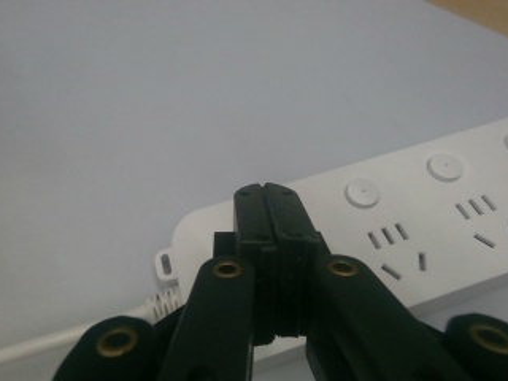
**Question:** At which pixel can you see any round buttons, and how far away, in cm?
**Answer:** <364, 192>, 15.4cm

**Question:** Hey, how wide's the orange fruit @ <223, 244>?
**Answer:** not in frame

